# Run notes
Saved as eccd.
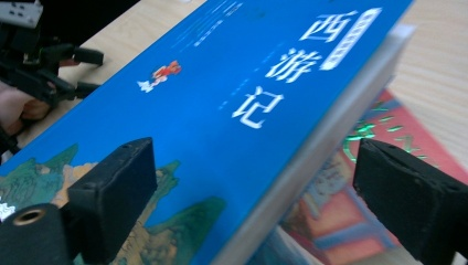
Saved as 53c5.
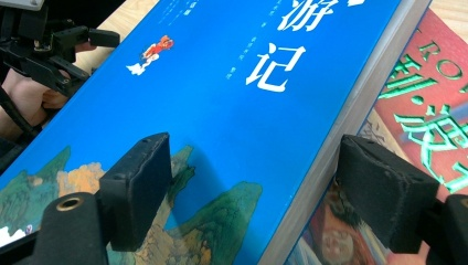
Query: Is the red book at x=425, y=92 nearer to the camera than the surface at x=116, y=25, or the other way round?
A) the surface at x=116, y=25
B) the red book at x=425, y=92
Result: B
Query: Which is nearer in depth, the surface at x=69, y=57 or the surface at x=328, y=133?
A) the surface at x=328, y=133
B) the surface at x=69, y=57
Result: A
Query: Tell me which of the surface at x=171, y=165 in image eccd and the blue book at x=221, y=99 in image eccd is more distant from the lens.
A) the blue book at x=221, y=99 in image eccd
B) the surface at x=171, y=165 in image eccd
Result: A
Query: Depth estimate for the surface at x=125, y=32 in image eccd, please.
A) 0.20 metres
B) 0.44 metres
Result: B
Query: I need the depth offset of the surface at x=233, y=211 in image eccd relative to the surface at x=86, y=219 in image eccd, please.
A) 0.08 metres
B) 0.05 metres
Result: B
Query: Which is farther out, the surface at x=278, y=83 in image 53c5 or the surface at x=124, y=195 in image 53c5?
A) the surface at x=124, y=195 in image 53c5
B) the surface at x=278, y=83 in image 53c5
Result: B
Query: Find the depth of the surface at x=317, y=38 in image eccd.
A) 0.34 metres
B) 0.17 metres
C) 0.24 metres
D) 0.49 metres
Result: B
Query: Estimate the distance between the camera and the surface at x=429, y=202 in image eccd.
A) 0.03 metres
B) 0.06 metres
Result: B
